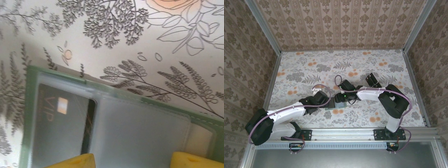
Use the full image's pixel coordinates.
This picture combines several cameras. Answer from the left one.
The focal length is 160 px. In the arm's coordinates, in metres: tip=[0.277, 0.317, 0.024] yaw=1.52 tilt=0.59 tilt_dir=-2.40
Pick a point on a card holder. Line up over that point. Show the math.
Card holder: pixel (222, 141)
Where the gripper would land: (139, 155)
Error right in the picture ≈ 0.045 m
Error up in the picture ≈ 0.013 m
Picture right, in the arm's axes = (cos(yaw), sin(yaw)) = (cos(1.52), sin(1.52)) = (0.051, 0.999)
Picture up, in the arm's axes = (-sin(yaw), cos(yaw)) = (-0.999, 0.051)
Move = error right × picture right + error up × picture up = 0.045 × (0.051, 0.999) + 0.013 × (-0.999, 0.051) = (-0.011, 0.046) m
Goal = tip + move = (0.277, 0.317) + (-0.011, 0.046) = (0.266, 0.363) m
Distance to move = √((-0.011)² + 0.046²) = 0.047 m
Already lined up (within 0.02 m)? 0.047 ≥ 0.02, so no
